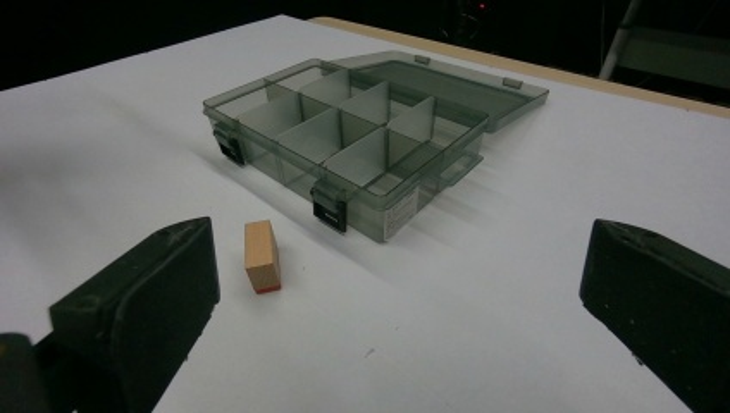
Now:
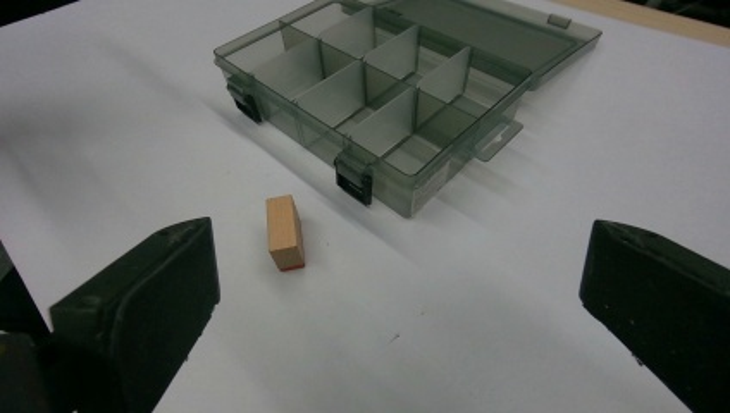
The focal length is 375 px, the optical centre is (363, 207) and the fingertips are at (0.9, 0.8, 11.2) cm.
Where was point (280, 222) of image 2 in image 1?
[257, 242]
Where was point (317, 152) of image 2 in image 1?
[296, 188]
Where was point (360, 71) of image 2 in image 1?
[336, 117]
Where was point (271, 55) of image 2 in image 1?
[255, 105]
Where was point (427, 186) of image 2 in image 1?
[398, 211]
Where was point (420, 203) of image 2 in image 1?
[393, 229]
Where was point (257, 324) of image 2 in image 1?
[231, 343]
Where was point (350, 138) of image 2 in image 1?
[325, 167]
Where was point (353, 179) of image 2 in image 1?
[328, 206]
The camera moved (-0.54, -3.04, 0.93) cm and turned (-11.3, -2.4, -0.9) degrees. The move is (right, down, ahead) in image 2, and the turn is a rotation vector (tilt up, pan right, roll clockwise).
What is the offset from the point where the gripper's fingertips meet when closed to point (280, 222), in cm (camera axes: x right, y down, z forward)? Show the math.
Match in image 1: (257, 242)
Lens distortion: small
With the camera's turn undone = (257, 242) rotated by (11.3, 2.4, 0.9) degrees = (274, 166)
Disparity in y = 166 - 222 = -56 px
Pixels from centre = 166 - 207 = -41 px
Depth = (focal length * move down - pixels from centre * move ahead) / disparity = (375 * (-3.04) - (-41) * 0.93) / (-56) = (-1140 - (-38.13)) / (-56) = -1101.87 / (-56) = 19.7 cm
Right of the camera = (x - centre x) * depth / focal length = (280 - 363) * 19.7 / 375 = -4.4 cm
Down from the camera = (y - centre y) * depth / focal length = (222 - 207) * 19.7 / 375 = 0.8 cm
From the fingertips = (right, down, depth) - fingertips = (-4.4, 0.8, 19.7) - (0.9, 0.8, 11.2) = (-5.3, 0.0, 8.5) cm
Would closing now pinch that exact spot? no
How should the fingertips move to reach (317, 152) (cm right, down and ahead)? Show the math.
Match in image 1: (296, 188)
Lens distortion: small
With the camera's turn undone = (296, 188) rotated by (11.3, 2.4, 0.9) degrees = (311, 112)
Disparity in y = 112 - 152 = -40 px
Pixels from centre = 112 - 207 = -95 px
Depth = (focal length * move down - pixels from centre * move ahead) / disparity = (375 * (-3.04) - (-95) * 0.93) / (-40) = (-1140 - (-88.35)) / (-40) = -1051.65 / (-40) = 26.3 cm
Right of the camera = (x - centre x) * depth / focal length = (317 - 363) * 26.3 / 375 = -3.2 cm
Down from the camera = (y - centre y) * depth / focal length = (152 - 207) * 26.3 / 375 = -3.9 cm
From the fingertips = (right, down, depth) - fingertips = (-3.2, -3.9, 26.3) - (0.9, 0.8, 11.2) = (-4.1, -4.7, 15.1) cm
Would closing now pinch that exact spot? no
